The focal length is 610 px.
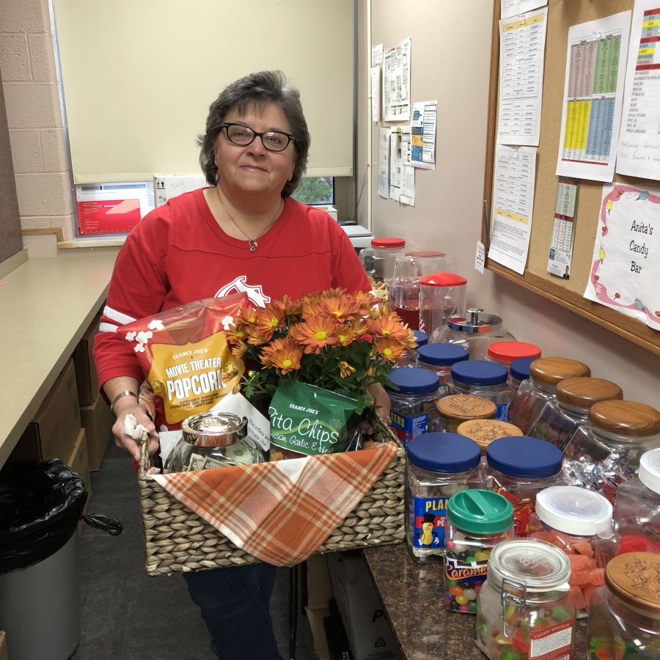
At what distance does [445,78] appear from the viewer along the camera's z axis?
2.08 meters

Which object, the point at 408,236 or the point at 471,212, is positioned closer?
the point at 471,212

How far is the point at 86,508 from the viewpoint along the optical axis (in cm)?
267

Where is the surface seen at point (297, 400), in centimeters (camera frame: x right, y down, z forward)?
(-5, 11, 98)

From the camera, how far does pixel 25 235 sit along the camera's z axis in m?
3.36

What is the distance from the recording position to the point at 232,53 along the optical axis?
337 cm

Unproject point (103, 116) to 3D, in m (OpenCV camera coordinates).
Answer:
(-1.22, -1.15, 3.30)

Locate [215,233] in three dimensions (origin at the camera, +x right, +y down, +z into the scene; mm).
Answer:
(-267, -226, 1436)

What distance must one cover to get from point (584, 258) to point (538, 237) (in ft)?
0.65

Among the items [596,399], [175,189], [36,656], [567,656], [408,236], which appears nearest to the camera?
[567,656]

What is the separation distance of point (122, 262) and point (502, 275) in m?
0.98

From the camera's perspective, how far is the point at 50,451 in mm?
2301

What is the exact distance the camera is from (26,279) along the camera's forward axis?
9.91 ft

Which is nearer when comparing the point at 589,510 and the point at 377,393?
the point at 589,510

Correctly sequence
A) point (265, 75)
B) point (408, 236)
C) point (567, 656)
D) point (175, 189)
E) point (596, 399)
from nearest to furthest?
1. point (567, 656)
2. point (596, 399)
3. point (265, 75)
4. point (408, 236)
5. point (175, 189)

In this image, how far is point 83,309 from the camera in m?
2.54

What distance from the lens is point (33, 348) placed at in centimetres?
208

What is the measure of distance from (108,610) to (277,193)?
5.15 ft

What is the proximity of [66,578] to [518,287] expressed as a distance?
158 cm

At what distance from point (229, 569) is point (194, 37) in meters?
2.98

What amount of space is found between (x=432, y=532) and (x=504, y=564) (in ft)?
0.71

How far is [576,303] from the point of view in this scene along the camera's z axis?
4.30ft

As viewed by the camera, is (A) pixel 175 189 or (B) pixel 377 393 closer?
(B) pixel 377 393
